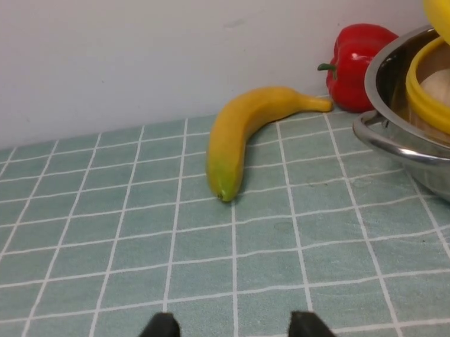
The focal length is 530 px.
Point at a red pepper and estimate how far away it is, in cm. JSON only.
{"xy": [365, 38], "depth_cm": 48.1}
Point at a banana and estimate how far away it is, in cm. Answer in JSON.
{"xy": [265, 104], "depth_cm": 50.1}
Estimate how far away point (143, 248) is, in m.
0.396
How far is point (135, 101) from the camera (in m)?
0.544
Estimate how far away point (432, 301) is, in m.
0.317
